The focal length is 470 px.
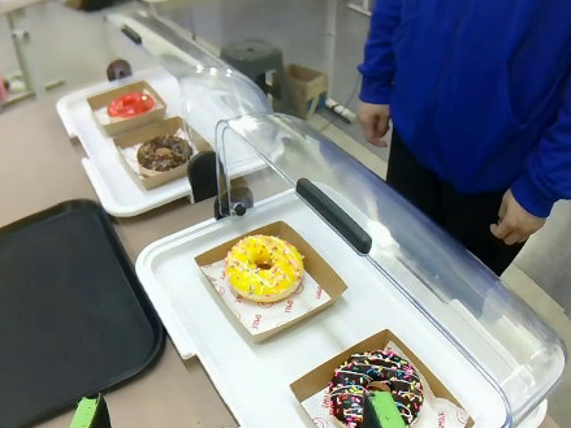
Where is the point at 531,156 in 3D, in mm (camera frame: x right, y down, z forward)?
(367, -91, 637)

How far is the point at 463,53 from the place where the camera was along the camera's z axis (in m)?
0.604

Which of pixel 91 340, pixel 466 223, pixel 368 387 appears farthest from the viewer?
pixel 466 223

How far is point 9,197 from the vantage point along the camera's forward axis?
71.0 centimetres

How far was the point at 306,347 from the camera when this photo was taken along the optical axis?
0.499 meters

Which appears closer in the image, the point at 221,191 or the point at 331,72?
the point at 221,191

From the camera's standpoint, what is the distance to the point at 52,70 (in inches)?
113.65

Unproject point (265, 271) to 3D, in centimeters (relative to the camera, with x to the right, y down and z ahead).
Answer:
(-2.3, 6.6, 54.6)

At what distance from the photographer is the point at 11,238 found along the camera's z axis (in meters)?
0.632

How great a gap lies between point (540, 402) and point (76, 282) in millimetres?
543

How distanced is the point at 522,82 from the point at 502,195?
0.234 metres

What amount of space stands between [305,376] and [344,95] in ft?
8.767

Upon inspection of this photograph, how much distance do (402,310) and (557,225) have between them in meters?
1.805

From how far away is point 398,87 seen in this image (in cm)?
80.7

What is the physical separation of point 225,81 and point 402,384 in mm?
444

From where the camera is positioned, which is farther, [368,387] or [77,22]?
[77,22]

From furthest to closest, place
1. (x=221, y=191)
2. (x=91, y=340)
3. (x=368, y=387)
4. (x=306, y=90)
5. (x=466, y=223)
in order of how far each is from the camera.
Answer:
(x=306, y=90) → (x=466, y=223) → (x=221, y=191) → (x=91, y=340) → (x=368, y=387)

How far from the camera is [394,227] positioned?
383 millimetres

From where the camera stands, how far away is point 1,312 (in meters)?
0.529

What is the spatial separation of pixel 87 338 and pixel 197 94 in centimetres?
34.6

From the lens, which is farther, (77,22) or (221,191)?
(77,22)

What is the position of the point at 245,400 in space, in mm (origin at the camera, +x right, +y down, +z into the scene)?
(-40, 187, 448)

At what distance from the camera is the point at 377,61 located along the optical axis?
838mm
